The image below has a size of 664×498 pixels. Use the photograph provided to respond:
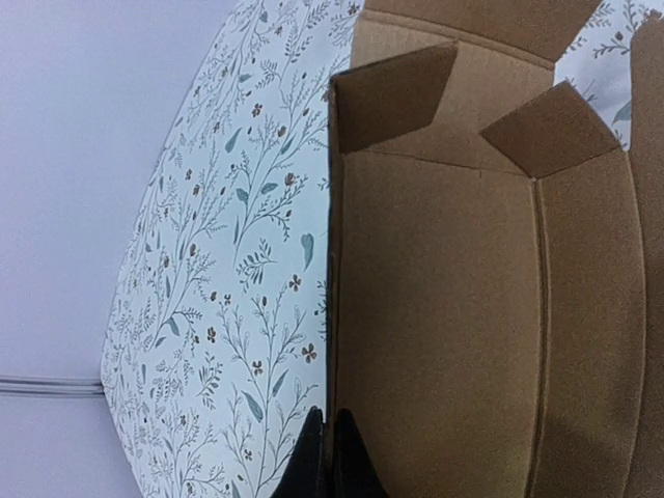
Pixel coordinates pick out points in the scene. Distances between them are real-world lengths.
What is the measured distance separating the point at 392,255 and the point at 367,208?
0.065 feet

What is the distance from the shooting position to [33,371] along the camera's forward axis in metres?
0.511

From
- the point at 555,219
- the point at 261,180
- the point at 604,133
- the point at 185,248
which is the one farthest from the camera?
the point at 185,248

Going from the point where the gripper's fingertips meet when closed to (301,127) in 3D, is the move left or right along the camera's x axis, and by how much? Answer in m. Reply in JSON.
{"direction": "left", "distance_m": 0.024}

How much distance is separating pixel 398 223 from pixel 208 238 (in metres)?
0.281

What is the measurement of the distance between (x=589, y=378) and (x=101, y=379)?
80.5cm

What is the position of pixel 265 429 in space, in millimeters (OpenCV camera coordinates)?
(-54, 155, 265)

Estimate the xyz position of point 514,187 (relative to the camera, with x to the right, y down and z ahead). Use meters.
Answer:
(0.080, -0.024, 0.138)

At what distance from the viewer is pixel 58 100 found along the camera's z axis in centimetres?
37.5

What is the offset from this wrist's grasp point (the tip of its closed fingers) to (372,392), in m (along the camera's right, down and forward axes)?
(0.015, 0.001, 0.026)

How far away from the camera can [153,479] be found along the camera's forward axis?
1.327ft

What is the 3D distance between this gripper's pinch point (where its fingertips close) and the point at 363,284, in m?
0.052

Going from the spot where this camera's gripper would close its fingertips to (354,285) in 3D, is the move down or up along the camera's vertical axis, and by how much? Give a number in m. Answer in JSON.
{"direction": "up", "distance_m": 0.037}

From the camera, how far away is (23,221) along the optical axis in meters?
0.412

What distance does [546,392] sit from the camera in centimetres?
12.2

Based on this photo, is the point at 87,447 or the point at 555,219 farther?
the point at 87,447

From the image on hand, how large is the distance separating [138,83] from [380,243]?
500mm

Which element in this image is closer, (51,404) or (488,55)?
(488,55)

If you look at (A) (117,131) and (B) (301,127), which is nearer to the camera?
(B) (301,127)

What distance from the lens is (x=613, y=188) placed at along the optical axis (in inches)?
4.23

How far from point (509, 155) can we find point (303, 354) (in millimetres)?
193

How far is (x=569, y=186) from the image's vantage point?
12.6 cm

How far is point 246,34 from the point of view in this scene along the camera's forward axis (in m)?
0.406

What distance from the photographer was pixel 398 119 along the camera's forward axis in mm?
122

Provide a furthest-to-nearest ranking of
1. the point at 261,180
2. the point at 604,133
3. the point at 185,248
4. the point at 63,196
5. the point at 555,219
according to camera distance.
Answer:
the point at 63,196 > the point at 185,248 > the point at 261,180 > the point at 555,219 > the point at 604,133

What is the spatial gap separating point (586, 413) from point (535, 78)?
0.132 metres

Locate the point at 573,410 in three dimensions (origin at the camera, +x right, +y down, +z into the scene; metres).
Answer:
(0.098, 0.067, 0.108)
